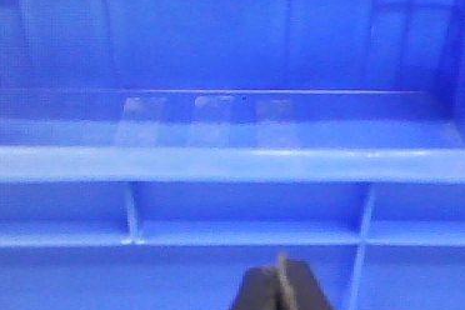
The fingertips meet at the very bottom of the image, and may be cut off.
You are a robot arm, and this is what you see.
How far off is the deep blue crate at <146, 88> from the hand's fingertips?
38.2 cm
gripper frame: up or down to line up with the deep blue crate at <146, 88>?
down
